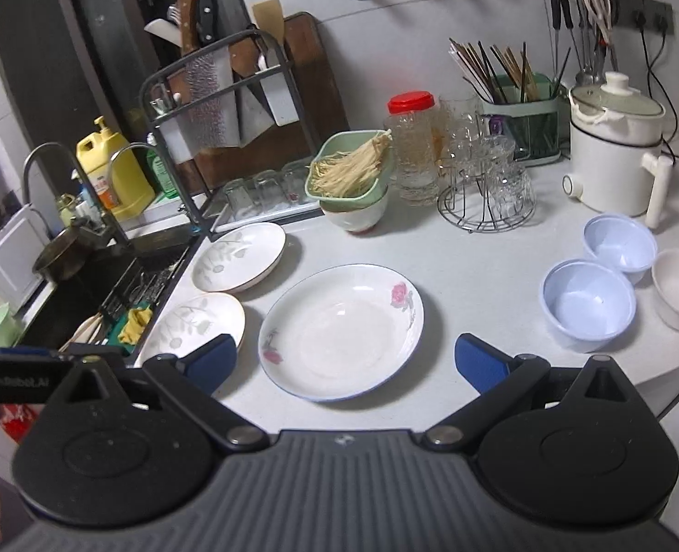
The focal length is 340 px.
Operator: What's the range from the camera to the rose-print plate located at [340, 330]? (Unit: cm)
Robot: The camera is 41.9 centimetres from the rose-print plate located at [340, 330].
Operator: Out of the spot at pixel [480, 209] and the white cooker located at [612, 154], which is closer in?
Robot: The white cooker located at [612, 154], I think.
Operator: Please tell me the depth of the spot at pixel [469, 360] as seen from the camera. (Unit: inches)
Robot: Approximately 4.6 inches.
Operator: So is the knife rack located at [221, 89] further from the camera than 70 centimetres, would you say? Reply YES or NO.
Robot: NO
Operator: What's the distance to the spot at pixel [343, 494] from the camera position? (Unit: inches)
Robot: Somewhere near 1.7 inches.
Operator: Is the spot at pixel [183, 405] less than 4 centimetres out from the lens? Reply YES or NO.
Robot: NO
